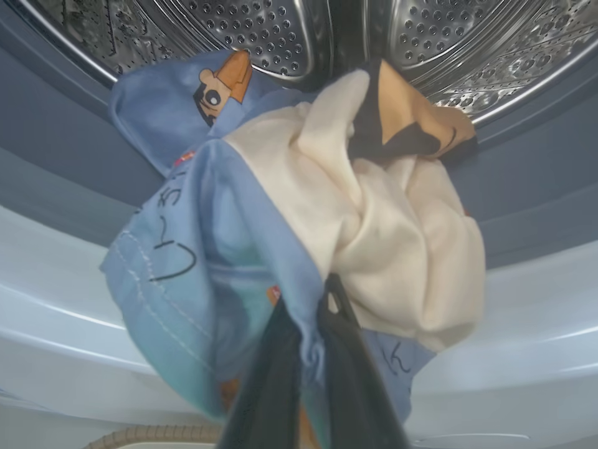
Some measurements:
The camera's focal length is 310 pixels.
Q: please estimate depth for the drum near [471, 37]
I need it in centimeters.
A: 33.8 cm.
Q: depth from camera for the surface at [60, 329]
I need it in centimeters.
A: 15.3 cm.
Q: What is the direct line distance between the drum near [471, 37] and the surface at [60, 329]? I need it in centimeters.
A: 46.0 cm.
